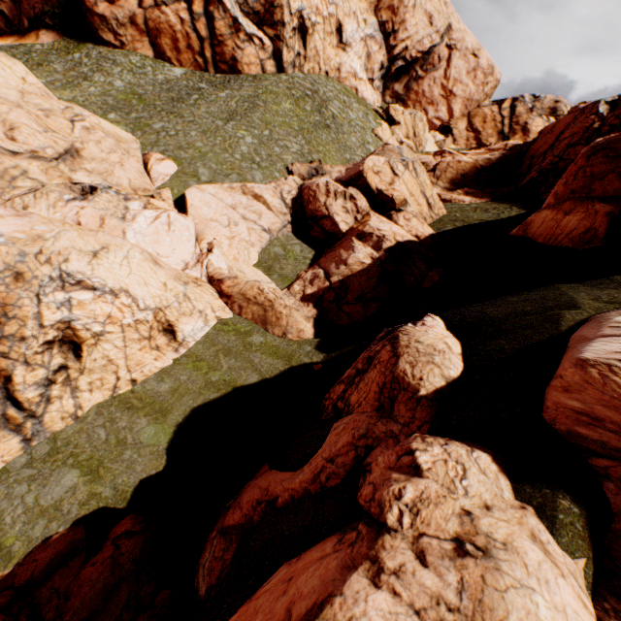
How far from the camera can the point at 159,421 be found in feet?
46.4

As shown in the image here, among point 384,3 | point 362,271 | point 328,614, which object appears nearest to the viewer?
point 328,614

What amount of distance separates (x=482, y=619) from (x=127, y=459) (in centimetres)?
1354

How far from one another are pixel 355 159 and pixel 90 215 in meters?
31.1

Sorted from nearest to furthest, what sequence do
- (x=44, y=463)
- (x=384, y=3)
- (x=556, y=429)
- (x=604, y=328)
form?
1. (x=556, y=429)
2. (x=604, y=328)
3. (x=44, y=463)
4. (x=384, y=3)

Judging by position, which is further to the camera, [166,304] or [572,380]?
[166,304]

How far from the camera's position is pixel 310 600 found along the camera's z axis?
4164mm

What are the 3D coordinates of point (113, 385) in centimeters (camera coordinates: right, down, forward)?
(-929, 354, 1460)

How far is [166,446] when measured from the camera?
43.9ft

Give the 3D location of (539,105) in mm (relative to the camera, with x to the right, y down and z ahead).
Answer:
(44044, -39388, 59594)

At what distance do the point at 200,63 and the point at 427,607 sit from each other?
2047 inches

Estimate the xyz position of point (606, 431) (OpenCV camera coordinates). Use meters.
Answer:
(5.08, 2.07, 5.32)

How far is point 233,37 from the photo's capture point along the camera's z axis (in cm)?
3791

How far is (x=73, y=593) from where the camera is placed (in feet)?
31.1

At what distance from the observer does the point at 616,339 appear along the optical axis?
22.5 feet

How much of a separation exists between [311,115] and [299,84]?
6485 millimetres

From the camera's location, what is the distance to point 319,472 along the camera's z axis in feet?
26.9

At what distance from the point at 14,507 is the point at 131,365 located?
624 centimetres

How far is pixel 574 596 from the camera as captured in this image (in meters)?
4.04

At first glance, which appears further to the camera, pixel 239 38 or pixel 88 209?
pixel 239 38

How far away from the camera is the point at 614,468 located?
502cm

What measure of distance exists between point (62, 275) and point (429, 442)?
14.3 m

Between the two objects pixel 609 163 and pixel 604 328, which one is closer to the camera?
pixel 604 328
